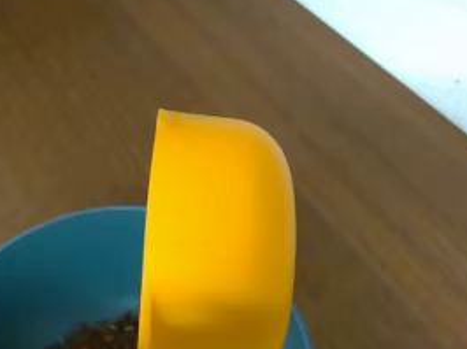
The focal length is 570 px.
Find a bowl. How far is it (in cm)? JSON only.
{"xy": [57, 281], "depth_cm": 30.3}
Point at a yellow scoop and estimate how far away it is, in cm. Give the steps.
Position in the image: (220, 220)
Endpoints: (144, 248), (293, 257)
Size in pixels = √((293 - 144)² + (257 - 248)²) = 149 px
Real size ≈ 3.0 cm
Depth = focal length × real size / size in pixels = 570 × 3.0 / 149 = 11.5 cm
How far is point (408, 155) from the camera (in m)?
0.44
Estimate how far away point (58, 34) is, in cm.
55.4
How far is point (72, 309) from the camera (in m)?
0.32
